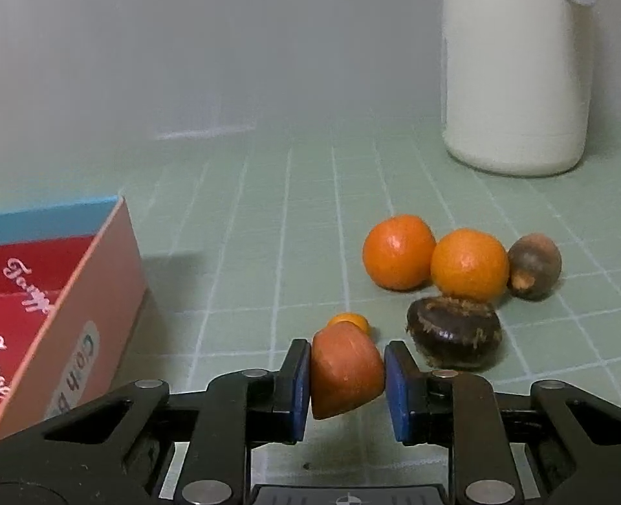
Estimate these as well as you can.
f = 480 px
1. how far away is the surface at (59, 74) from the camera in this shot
about 44.1 cm
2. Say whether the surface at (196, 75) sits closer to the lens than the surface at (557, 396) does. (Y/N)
N
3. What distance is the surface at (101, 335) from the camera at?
about 19.9 cm
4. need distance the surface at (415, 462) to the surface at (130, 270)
about 17.1 cm
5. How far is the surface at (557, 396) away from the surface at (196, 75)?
about 44.0 cm
